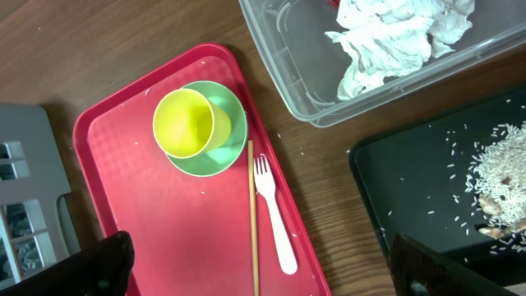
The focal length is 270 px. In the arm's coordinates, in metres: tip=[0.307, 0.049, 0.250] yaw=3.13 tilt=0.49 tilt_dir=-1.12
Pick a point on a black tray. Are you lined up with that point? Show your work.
Black tray: pixel (400, 159)
Spot straight below the gripper: (307, 175)
Gap right in the picture ≈ 0.112 m
Gap up in the picture ≈ 0.022 m
Picture right, in the arm's axes = (cos(yaw), sin(yaw)) = (cos(3.13), sin(3.13)) = (-1.000, 0.012)
Picture up, in the arm's axes = (-sin(yaw), cos(yaw)) = (-0.012, -1.000)
Move = gap right · picture right + gap up · picture up = 0.112 · (-1.000, 0.012) + 0.022 · (-0.012, -1.000) = (-0.112, -0.021) m
New position = tip + move = (0.307, 0.049) + (-0.112, -0.021) = (0.195, 0.028) m
Length of the move = √((-0.112)² + (-0.021)²) = 0.114 m
Lined up (within 0.02 m)? 0.114 ≥ 0.02, so no
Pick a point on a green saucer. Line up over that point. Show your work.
Green saucer: pixel (209, 164)
Spot straight below the gripper: (307, 175)
Gap right in the picture ≈ -0.120 m
Gap up in the picture ≈ 0.015 m
Picture right, in the arm's axes = (cos(yaw), sin(yaw)) = (cos(3.13), sin(3.13)) = (-1.000, 0.012)
Picture up, in the arm's axes = (-sin(yaw), cos(yaw)) = (-0.012, -1.000)
Move = gap right · picture right + gap up · picture up = -0.120 · (-1.000, 0.012) + 0.015 · (-0.012, -1.000) = (0.120, -0.016) m
New position = tip + move = (0.307, 0.049) + (0.120, -0.016) = (0.427, 0.033) m
Length of the move = √(0.120² + (-0.016)²) = 0.121 m
Lined up before moving (within 0.02 m)? 0.121 ≥ 0.02, so no
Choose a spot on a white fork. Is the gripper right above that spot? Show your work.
White fork: pixel (265, 185)
Spot straight below the gripper: (307, 175)
Gap right in the picture ≈ -0.053 m
Gap up in the picture ≈ -0.014 m
Picture right, in the arm's axes = (cos(yaw), sin(yaw)) = (cos(3.13), sin(3.13)) = (-1.000, 0.012)
Picture up, in the arm's axes = (-sin(yaw), cos(yaw)) = (-0.012, -1.000)
Move = gap right · picture right + gap up · picture up = -0.053 · (-1.000, 0.012) + (-0.014) · (-0.012, -1.000) = (0.053, 0.013) m
New position = tip + move = (0.307, 0.049) + (0.053, 0.013) = (0.360, 0.062) m
Length of the move = √(0.053² + 0.013²) = 0.055 m
Lined up (within 0.02 m)? 0.055 ≥ 0.02, so no
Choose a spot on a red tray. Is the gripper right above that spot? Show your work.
Red tray: pixel (186, 225)
Spot straight below the gripper: (307, 175)
Gap right in the picture ≈ -0.174 m
Gap up in the picture ≈ -0.080 m
Picture right, in the arm's axes = (cos(yaw), sin(yaw)) = (cos(3.13), sin(3.13)) = (-1.000, 0.012)
Picture up, in the arm's axes = (-sin(yaw), cos(yaw)) = (-0.012, -1.000)
Move = gap right · picture right + gap up · picture up = -0.174 · (-1.000, 0.012) + (-0.080) · (-0.012, -1.000) = (0.175, 0.078) m
New position = tip + move = (0.307, 0.049) + (0.175, 0.078) = (0.482, 0.127) m
Length of the move = √(0.175² + 0.078²) = 0.192 m
Lined up (within 0.02 m)? 0.192 ≥ 0.02, so no
